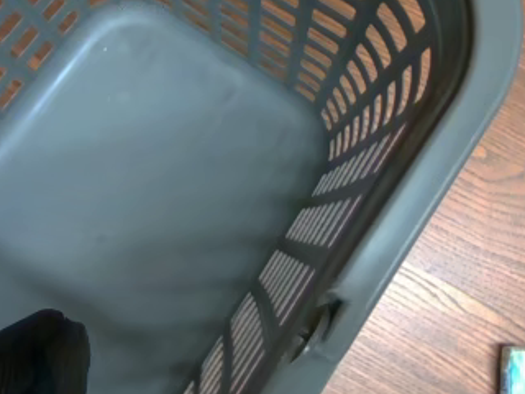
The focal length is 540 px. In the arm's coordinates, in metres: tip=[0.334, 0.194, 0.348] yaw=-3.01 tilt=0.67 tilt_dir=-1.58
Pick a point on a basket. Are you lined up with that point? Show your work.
Basket: at (132, 187)
Where the gripper would land if it went straight down: (295, 306)
Offset right in the image ≈ -0.116 m
Offset up in the image ≈ 0.071 m
Image right, in the arm's axes = (cos(yaw), sin(yaw)) = (cos(-3.01), sin(-3.01)) = (-0.991, -0.131)
Image up, in the arm's axes = (-sin(yaw), cos(yaw)) = (0.131, -0.991)
Move = offset right × image right + offset up × image up = -0.116 × (-0.991, -0.131) + 0.071 × (0.131, -0.991) = (0.124, -0.055) m
Target = tip + move = (0.334, 0.194) + (0.124, -0.055) = (0.458, 0.139) m
Distance to move = √(0.124² + (-0.055)²) = 0.136 m
Lined up (within 0.02 m)? 0.136 ≥ 0.02, so no
